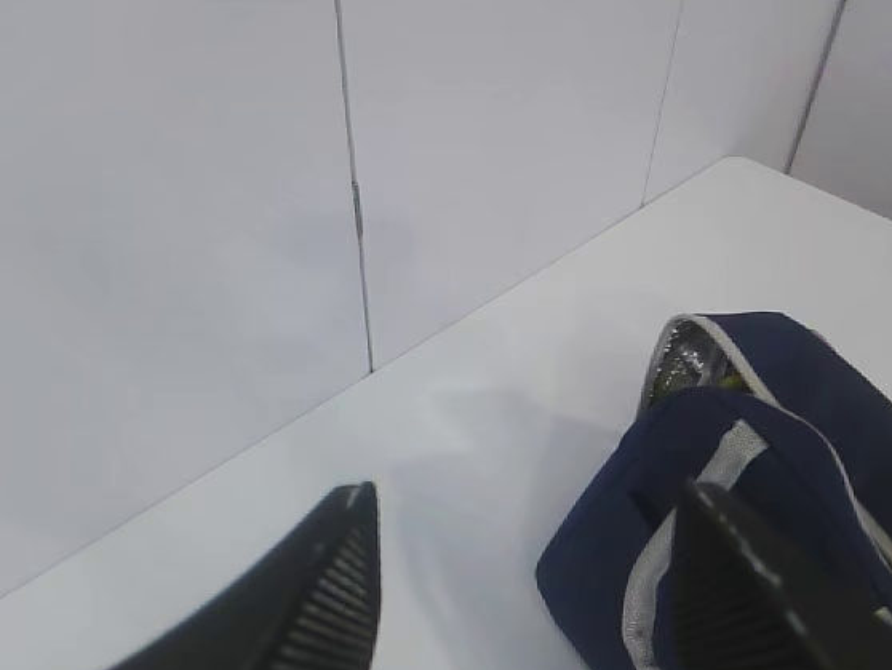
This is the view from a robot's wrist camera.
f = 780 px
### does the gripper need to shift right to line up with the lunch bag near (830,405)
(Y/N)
Y.

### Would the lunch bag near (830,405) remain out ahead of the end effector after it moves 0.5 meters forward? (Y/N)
N.

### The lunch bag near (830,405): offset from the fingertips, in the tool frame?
0.165 meters right, then 0.114 meters down, then 0.278 meters forward.

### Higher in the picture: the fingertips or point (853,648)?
The fingertips.

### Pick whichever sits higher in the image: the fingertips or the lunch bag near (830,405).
The lunch bag near (830,405).

